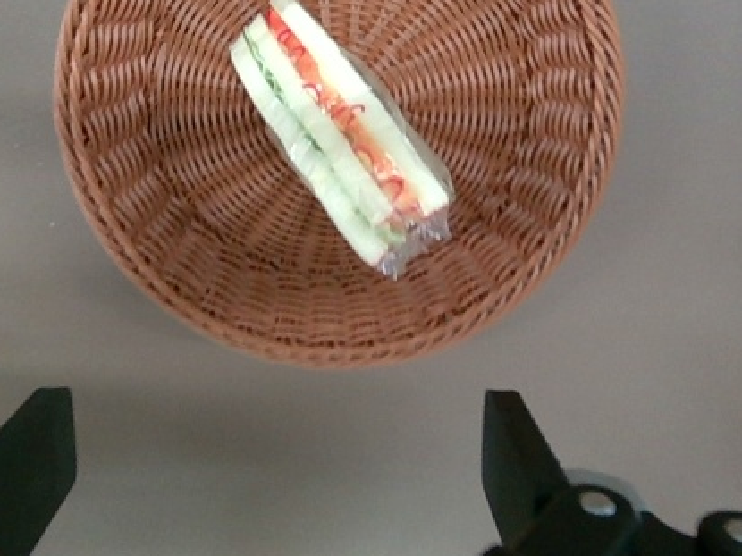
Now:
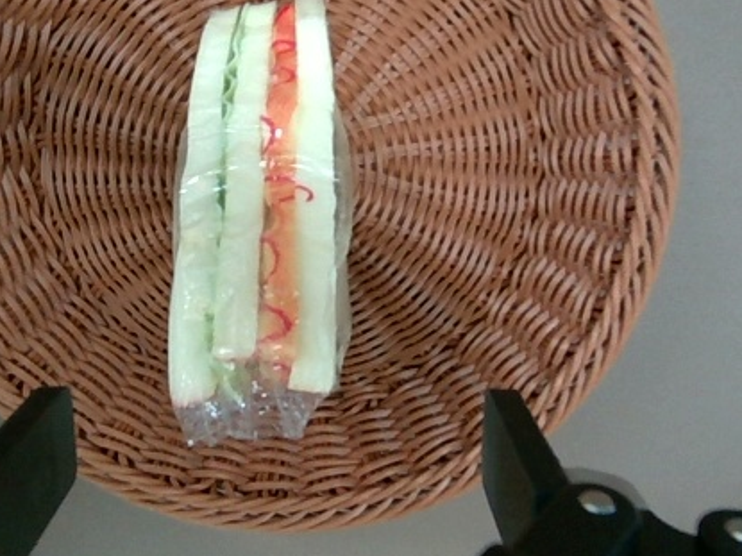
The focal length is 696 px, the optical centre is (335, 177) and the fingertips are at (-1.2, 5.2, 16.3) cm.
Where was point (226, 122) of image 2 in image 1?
[286, 104]
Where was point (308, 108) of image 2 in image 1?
[325, 62]
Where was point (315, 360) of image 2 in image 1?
[429, 191]
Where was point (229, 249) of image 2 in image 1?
[340, 167]
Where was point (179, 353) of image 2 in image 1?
[353, 237]
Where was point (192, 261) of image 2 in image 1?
[326, 189]
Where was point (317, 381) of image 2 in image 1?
[438, 201]
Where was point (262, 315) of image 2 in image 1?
[384, 188]
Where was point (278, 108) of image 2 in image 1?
[308, 73]
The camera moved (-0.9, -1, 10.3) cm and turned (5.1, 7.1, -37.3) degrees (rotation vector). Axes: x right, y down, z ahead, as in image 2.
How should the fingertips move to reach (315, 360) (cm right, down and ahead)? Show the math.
Match in image 1: (429, 191)
Lens distortion: small
With the camera's turn undone = (429, 191) rotated by (-5.1, -7.1, 37.3) degrees = (301, 276)
Disparity in y = 276 − 360 = -84 px
Pixels from centre = 276 − 177 = 99 px
Depth = (focal length × move down − pixels from centre × move ahead) / disparity = (696 × (-1) − 99 × 10.3) / (-84) = (-696 − 1019.7) / (-84) = -1715.7 / (-84) = 20.4 cm
Right of the camera = (x − centre x) × depth / focal length = (315 − 335) × 20.4 / 696 = -0.6 cm
Down from the camera = (y − centre y) × depth / focal length = (360 − 177) × 20.4 / 696 = 5.4 cm
From the fingertips = (right, down, depth) − fingertips = (-0.6, 5.4, 20.4) − (-1.2, 5.2, 16.3) = (0.6, 0.2, 4.1) cm
Between the fingers? no
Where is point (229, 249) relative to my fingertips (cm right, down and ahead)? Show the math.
Match in image 1: (340, 167)
Lens distortion: small
With the camera's turn undone = (340, 167) rotated by (-5.1, -7.1, 37.3) degrees = (245, 203)
Disparity in y = 203 − 249 = -46 px
Pixels from centre = 203 − 177 = 26 px
Depth = (focal length × move down − pixels from centre × move ahead) / disparity = (696 × (-1) − 26 × 10.3) / (-46) = (-696 − 267.8) / (-46) = -963.8 / (-46) = 21.0 cm
Right of the camera = (x − centre x) × depth / focal length = (229 − 335) × 21.0 / 696 = -3.2 cm
Down from the camera = (y − centre y) × depth / focal length = (249 − 177) × 21.0 / 696 = 2.2 cm
From the fingertips = (right, down, depth) − fingertips = (-3.2, 2.2, 21.0) − (-1.2, 5.2, 16.3) = (-2.0, -3.0, 4.7) cm
Between the fingers? no
